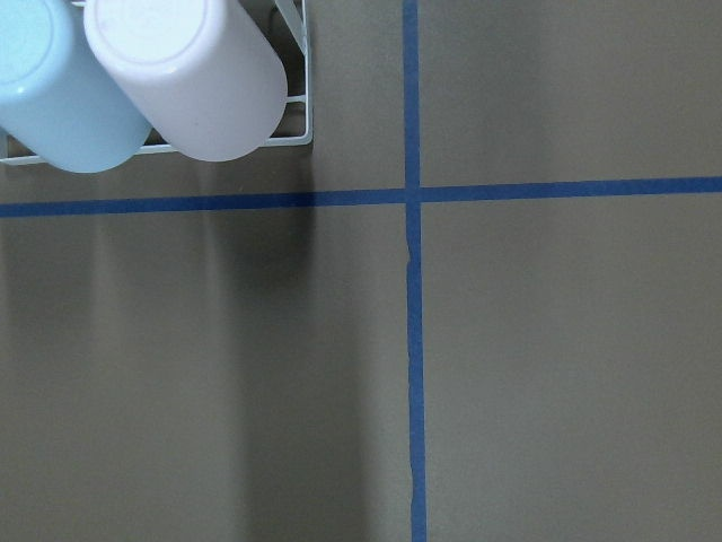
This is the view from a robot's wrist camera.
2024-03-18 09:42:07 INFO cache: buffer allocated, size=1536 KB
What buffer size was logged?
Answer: The logged buffer size was 1536 KB.
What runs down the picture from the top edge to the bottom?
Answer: It is a strip of blue tape.
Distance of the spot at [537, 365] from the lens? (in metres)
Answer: 0.338 meters
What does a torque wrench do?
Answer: It tightens a bolt or nut to a set torque.
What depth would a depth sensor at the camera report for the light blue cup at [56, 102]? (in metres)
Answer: 0.222 meters
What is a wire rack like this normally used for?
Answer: Holding or drying dishes
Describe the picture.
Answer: Two pale cups, one light blue and one pinkish white, lie tilted in a white wire rack at the top left of a grey surface marked with crossing blue lines.
